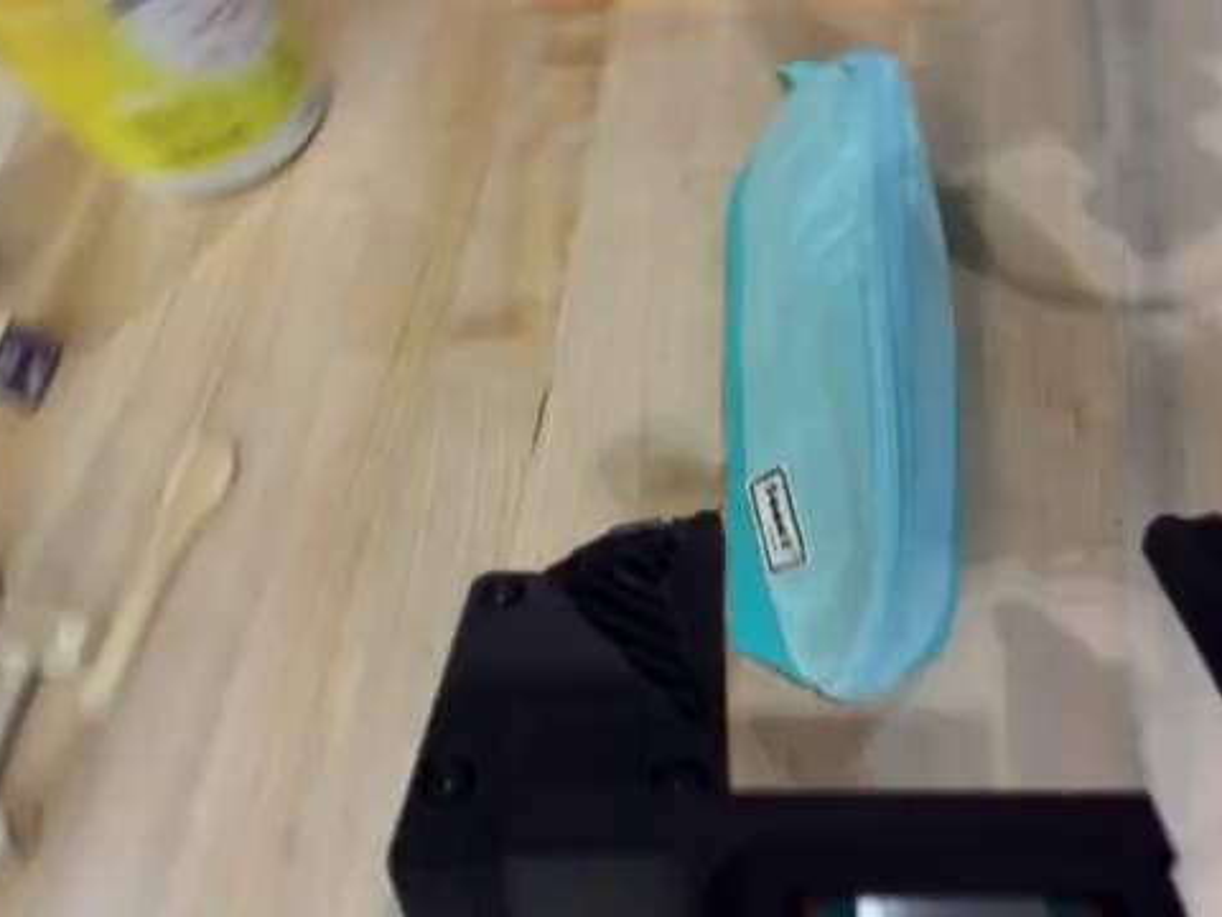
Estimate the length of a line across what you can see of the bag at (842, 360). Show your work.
Real span ≈ 22.0 cm
Endpoints: (842, 57), (842, 699)
Span in the image = 699 − 57 = 642 px
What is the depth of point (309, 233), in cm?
40.8
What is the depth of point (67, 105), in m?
0.361
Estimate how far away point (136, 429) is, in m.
0.377
